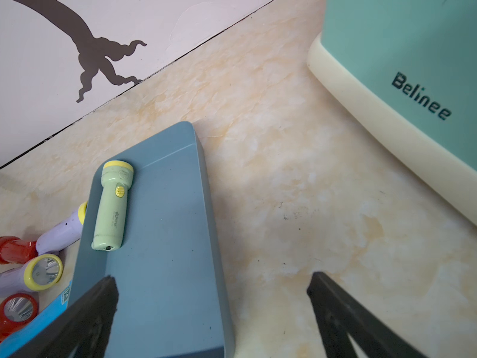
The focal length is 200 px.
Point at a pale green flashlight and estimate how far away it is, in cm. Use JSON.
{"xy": [118, 170], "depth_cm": 30.8}
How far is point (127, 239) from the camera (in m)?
0.288
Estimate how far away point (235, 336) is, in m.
0.183
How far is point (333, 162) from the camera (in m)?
0.218
